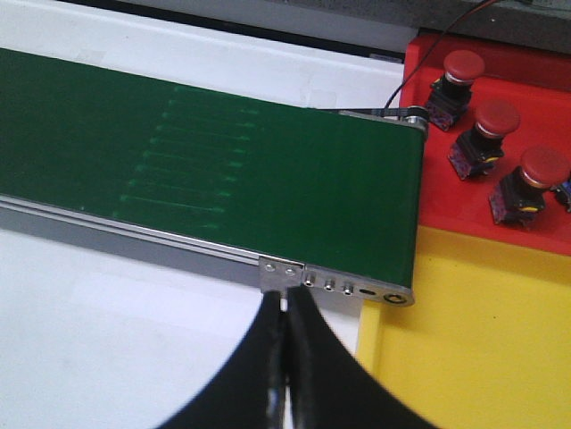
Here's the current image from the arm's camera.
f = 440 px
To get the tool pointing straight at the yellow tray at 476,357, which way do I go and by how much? right: 0.148 m, then down: 0.164 m
